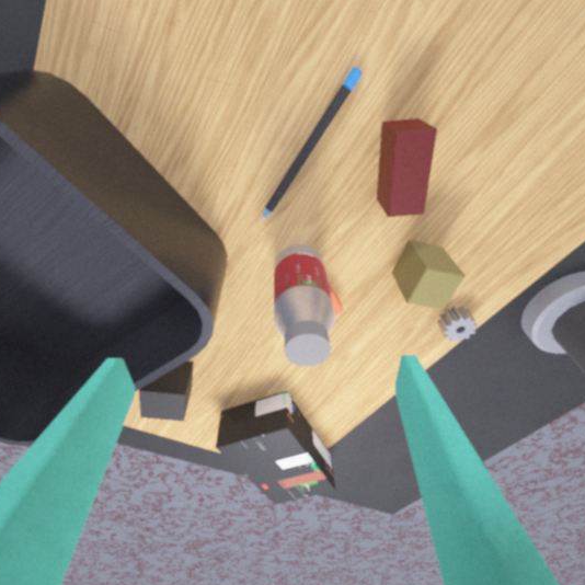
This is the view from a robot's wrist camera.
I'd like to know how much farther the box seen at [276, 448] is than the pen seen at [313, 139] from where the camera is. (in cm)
15.3
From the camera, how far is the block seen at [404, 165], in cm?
22.4
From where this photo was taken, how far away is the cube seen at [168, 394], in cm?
33.9
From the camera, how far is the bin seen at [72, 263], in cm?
29.5
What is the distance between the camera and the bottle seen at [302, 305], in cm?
23.4
